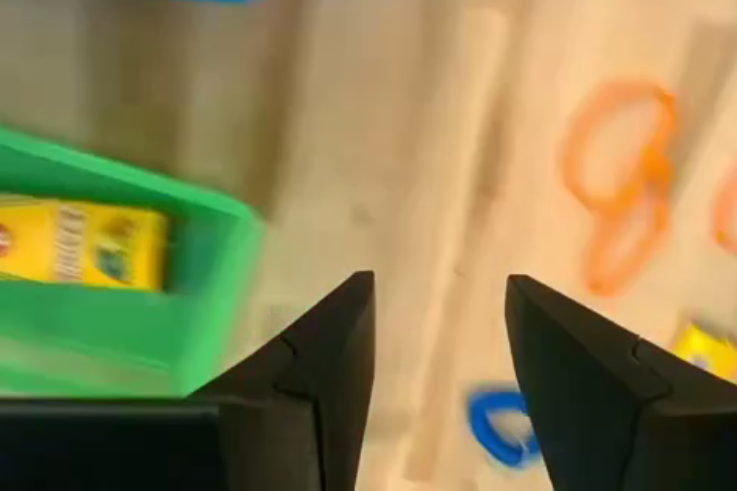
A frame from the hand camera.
Can you confirm the yellow crayon-style packet at pixel (11, 236) lies to the right of the end effector? (yes/no)

No.

How far must I push the gripper forward so the fingertips line up with the yellow crayon-style packet at pixel (11, 236)? Give it in metres. Number only.

0.083

